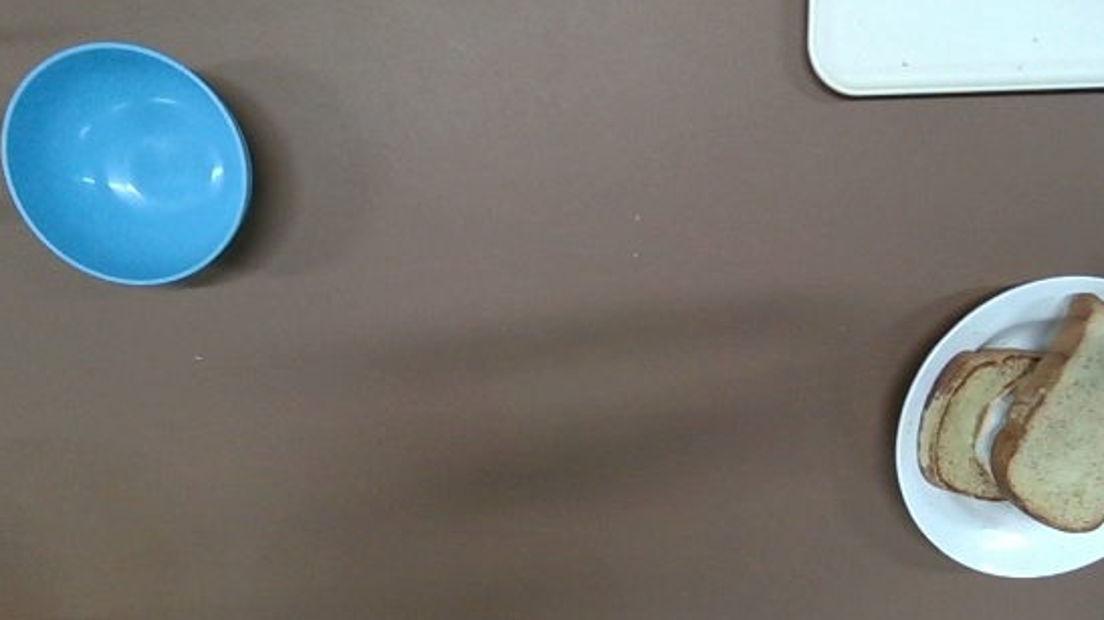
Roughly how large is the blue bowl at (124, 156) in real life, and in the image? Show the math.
Actual size ≈ 13.1 cm
Opposite edges: (44, 242), (203, 84)
Apparent size = √((203 - 44)² + (242 - 84)²) = 224 px
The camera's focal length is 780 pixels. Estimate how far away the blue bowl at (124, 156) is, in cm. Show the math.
Depth = focal length × actual size / apparent size = 780 × 13.1 / 224 = 45.6 cm
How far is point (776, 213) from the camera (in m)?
0.53
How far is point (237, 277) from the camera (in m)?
0.51
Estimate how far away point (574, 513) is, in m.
0.57
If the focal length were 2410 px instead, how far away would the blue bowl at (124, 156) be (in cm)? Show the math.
Depth = focal length × actual size / apparent size = 2410 × 13.1 / 224 = 140.9 cm
